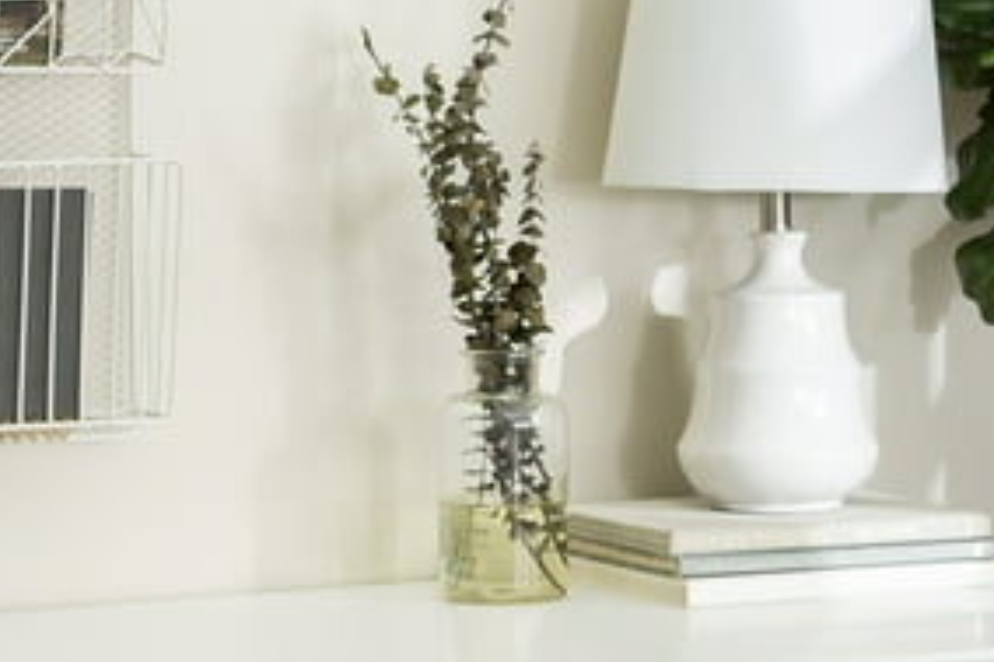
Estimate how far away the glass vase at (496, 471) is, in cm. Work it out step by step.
Opposite edges: (494, 349), (506, 605)
Real span ≈ 20.3 cm
Span in pixels = √((506 - 494)² + (605 - 349)²) = 256 px
Focal length ≈ 6510 px
Depth = focal length · real span / span in pixels = 6510 · 20.3 / 256 = 516.2 cm
